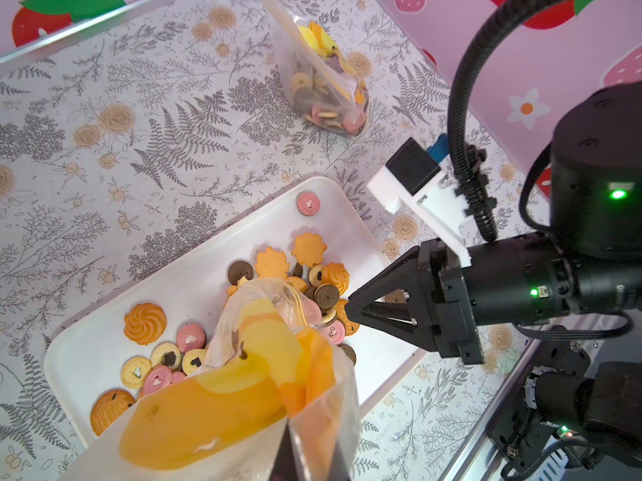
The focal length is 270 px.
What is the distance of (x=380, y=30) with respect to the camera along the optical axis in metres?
0.480

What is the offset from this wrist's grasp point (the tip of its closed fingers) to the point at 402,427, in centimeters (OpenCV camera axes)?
(10.5, 16.6, 23.9)

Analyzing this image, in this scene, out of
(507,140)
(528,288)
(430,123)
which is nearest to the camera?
(528,288)

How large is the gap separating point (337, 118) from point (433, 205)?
0.788 feet

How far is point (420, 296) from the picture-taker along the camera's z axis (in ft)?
0.618

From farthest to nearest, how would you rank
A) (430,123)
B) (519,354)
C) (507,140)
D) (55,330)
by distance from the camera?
(507,140) > (430,123) > (519,354) > (55,330)

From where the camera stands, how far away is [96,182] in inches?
12.51

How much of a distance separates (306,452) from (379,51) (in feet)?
1.781

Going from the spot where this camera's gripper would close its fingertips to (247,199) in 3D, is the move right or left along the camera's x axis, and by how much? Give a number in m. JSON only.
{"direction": "left", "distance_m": 0.095}

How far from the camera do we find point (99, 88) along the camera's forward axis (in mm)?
345

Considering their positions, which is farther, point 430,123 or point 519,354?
point 430,123

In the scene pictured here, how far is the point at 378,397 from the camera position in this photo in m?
0.327

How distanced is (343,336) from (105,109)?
1.328 ft

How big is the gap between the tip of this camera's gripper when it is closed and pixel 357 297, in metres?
0.138

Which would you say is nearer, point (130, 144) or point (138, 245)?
point (138, 245)

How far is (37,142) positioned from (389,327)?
44.2cm

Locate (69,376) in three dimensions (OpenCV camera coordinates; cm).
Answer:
(-25.6, 12.9, 26.0)

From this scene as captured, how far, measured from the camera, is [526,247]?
0.586ft

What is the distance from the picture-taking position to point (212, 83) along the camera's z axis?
0.383m

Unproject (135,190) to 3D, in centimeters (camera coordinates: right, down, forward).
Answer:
(-22.9, -5.7, 32.6)

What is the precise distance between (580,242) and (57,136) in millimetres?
502

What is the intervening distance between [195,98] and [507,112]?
1.726 feet

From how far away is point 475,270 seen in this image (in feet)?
0.595

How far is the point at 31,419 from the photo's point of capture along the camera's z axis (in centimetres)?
25.3

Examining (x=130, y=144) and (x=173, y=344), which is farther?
(x=130, y=144)

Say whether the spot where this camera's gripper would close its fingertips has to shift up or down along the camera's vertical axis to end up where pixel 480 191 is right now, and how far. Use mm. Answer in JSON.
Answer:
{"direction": "up", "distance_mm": 82}

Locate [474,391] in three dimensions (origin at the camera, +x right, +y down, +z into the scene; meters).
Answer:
(0.207, 0.192, 0.365)
